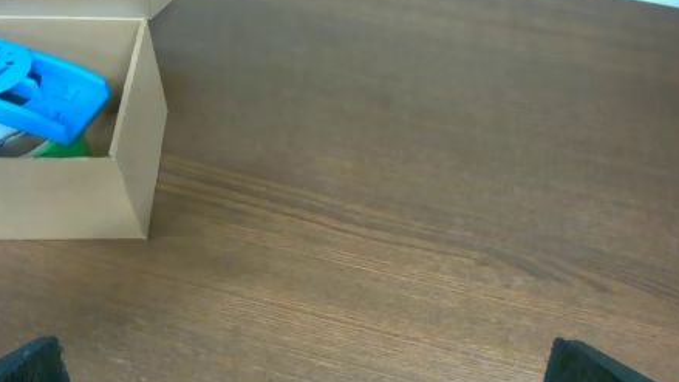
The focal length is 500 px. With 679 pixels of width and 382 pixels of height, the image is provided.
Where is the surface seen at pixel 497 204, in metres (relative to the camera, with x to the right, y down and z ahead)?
(0.132, 0.012, 0.430)

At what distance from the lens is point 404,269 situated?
15.19 inches

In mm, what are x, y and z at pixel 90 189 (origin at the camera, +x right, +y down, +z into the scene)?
(-159, -1, 312)

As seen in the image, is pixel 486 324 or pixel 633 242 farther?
pixel 633 242

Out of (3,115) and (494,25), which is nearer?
(3,115)

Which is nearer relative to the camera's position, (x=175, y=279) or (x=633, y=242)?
(x=175, y=279)

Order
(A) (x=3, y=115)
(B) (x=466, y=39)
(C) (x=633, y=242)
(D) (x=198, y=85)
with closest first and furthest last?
(A) (x=3, y=115) < (C) (x=633, y=242) < (D) (x=198, y=85) < (B) (x=466, y=39)

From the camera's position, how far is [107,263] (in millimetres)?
360

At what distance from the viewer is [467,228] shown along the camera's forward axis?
0.414 metres

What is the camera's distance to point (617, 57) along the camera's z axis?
56.5cm

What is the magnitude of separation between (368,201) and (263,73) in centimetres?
17.5

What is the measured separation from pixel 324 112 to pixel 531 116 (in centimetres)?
20.2

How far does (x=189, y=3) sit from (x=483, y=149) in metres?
0.349

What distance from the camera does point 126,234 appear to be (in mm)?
367

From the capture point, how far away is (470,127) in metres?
0.478

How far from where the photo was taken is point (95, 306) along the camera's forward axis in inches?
13.43

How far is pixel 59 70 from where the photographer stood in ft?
1.088

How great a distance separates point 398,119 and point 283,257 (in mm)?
178

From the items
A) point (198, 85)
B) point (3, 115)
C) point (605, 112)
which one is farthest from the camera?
point (605, 112)

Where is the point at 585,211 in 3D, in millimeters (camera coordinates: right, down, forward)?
(208, 17, 438)

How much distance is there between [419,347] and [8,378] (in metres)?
0.310

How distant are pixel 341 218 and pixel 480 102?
0.199m

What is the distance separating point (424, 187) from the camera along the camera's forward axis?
0.433 meters
